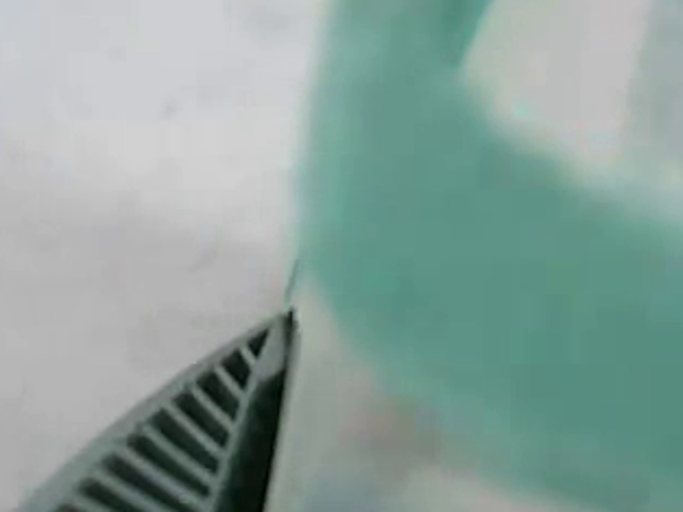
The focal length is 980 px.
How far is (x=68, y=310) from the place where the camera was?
26.1 cm

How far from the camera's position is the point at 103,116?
29.2cm

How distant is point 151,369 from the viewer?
0.829 ft

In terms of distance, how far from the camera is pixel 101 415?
247mm

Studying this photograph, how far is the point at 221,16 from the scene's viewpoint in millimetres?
312

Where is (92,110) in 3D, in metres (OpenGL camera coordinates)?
(-0.074, 0.044, -0.294)

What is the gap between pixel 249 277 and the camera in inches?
10.45

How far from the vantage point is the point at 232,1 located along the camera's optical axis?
31.5 centimetres

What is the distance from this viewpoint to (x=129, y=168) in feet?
0.929

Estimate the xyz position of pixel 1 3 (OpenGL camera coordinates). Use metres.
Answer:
(-0.108, 0.081, -0.313)

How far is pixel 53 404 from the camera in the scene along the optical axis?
249 millimetres
